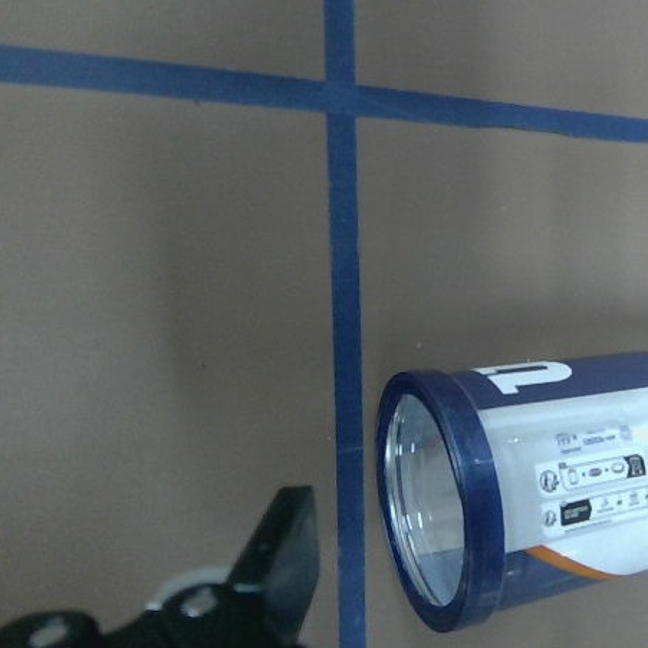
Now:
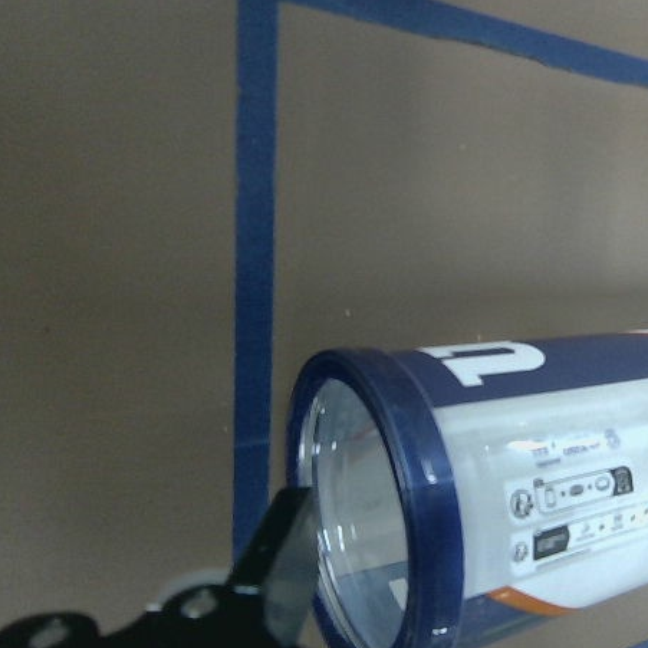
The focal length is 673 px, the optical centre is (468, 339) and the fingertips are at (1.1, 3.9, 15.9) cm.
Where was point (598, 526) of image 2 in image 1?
[616, 501]
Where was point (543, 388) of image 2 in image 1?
[569, 394]
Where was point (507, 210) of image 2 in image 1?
[546, 255]
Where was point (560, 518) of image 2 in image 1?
[582, 494]
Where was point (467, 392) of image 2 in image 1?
[505, 398]
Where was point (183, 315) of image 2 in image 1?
[295, 352]
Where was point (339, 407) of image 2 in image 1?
[415, 416]
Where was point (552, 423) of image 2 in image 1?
[574, 420]
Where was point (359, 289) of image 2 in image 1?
[427, 326]
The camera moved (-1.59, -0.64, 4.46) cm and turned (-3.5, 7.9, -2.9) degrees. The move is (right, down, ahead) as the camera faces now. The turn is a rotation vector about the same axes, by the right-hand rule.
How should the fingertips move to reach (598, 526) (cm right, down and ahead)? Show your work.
In image 1: (616, 501)
Lens distortion: small
With the camera's turn undone = (616, 501) rotated by (3.5, -7.9, 2.9) degrees = (513, 460)
Shift in x = 513 - 598 = -85 px
Pixels from centre = 513 - 468 = 45 px
Depth = (focal length * move right - pixels from centre * move ahead) / shift = (673 * (-1.59) - 45 * 4.46) / (-85) = (-1070.07 - 200.7) / (-85) = -1270.77 / (-85) = 15.0 cm
Right of the camera = (x - centre x) * depth / focal length = (598 - 468) * 15.0 / 673 = 2.9 cm
Down from the camera = (y - centre y) * depth / focal length = (526 - 339) * 15.0 / 673 = 4.2 cm
Offset = (right, down, depth) - fingertips = (2.9, 4.2, 15.0) - (1.1, 3.9, 15.9) = (1.8, 0.3, -0.9) cm
Between the fingers? yes
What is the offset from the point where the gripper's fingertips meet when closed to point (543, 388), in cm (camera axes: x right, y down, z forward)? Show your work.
In image 1: (569, 394)
Lens distortion: small
With the camera's turn undone = (569, 394) rotated by (3.5, -7.9, 2.9) degrees = (473, 355)
Shift in x = 473 - 543 = -70 px
Pixels from centre = 473 - 468 = 5 px
Depth = (focal length * move right - pixels from centre * move ahead) / shift = (673 * (-1.59) - 5 * 4.46) / (-70) = (-1070.07 - 22.3) / (-70) = -1092.37 / (-70) = 15.6 cm
Right of the camera = (x - centre x) * depth / focal length = (543 - 468) * 15.6 / 673 = 1.7 cm
Down from the camera = (y - centre y) * depth / focal length = (388 - 339) * 15.6 / 673 = 1.1 cm
Offset = (right, down, depth) - fingertips = (1.7, 1.1, 15.6) - (1.1, 3.9, 15.9) = (0.6, -2.8, -0.3) cm
Between the fingers? no
